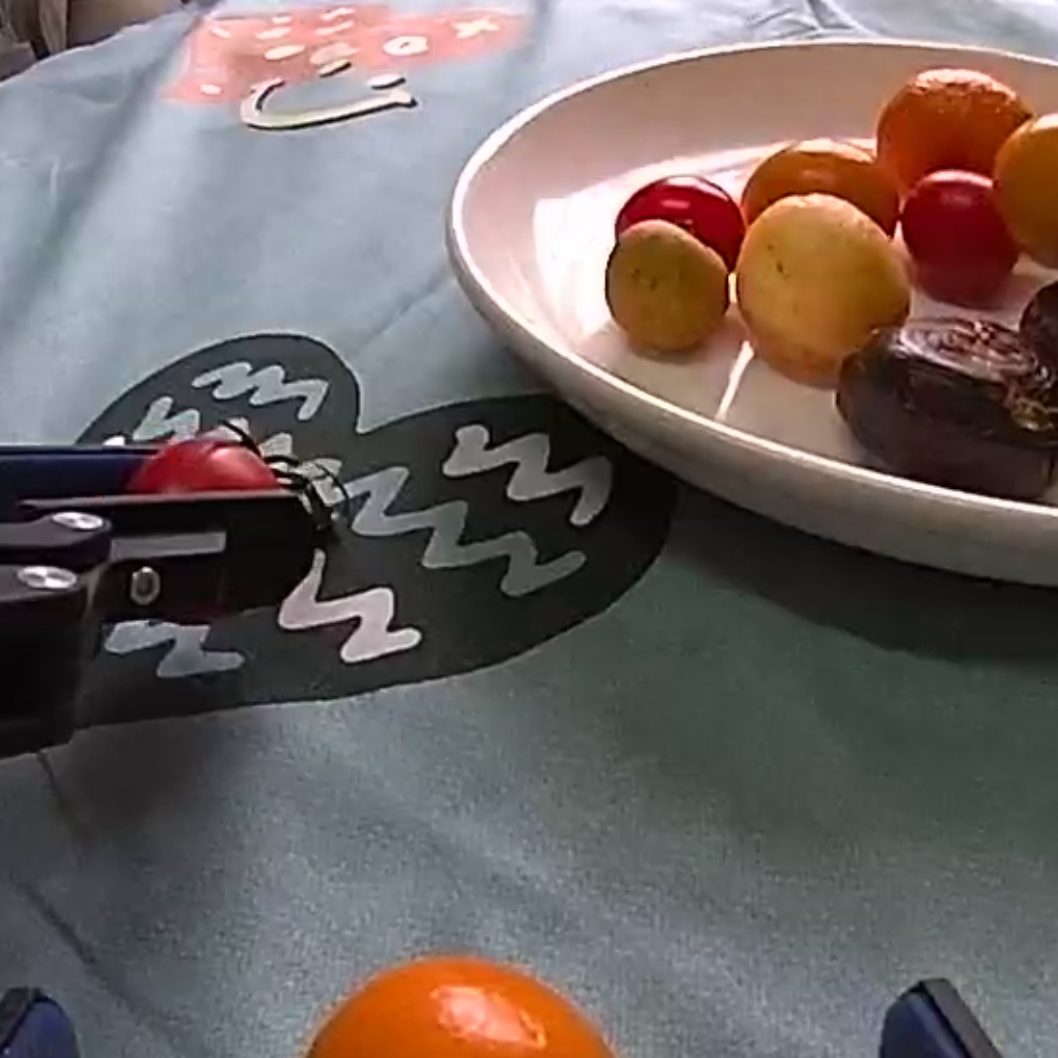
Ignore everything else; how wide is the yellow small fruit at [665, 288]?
2.7 centimeters
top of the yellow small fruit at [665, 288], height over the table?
3.7 centimeters
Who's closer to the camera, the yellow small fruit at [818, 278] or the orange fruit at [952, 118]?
the yellow small fruit
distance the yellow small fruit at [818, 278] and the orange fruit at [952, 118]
8.6 centimeters
